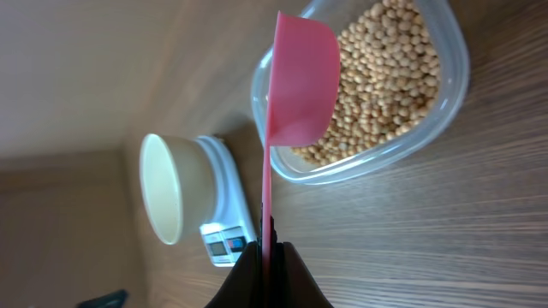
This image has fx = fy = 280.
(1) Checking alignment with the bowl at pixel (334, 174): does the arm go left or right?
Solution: Hmm, right.
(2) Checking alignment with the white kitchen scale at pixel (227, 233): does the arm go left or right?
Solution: Hmm, left.
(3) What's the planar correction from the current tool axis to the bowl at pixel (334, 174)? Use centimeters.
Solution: The alignment correction needed for the bowl at pixel (334, 174) in the end effector's frame is 4.4 centimeters right and 2.4 centimeters down.
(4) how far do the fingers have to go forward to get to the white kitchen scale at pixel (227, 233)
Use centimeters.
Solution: 27.4 centimeters along the approach axis.
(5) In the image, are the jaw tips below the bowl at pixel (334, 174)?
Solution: Yes.
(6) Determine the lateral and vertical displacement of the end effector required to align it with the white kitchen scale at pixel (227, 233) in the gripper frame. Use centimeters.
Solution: Move the gripper 7.1 centimeters left and 22.6 centimeters down.
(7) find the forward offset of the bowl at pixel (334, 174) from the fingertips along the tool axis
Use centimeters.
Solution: Close to 10.0 centimeters.
